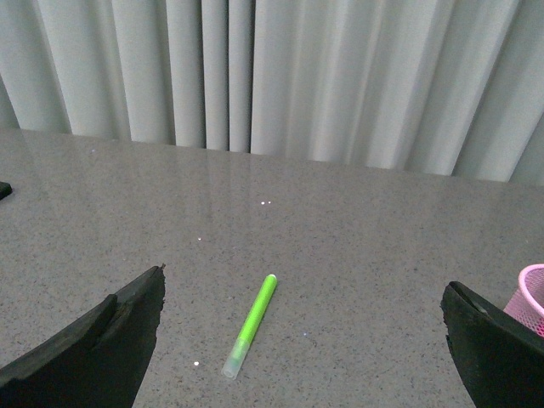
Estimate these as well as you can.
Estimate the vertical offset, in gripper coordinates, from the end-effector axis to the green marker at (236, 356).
Down 21.7 centimetres.
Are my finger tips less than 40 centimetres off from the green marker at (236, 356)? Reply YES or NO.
YES.
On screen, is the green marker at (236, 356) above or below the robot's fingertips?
Below.
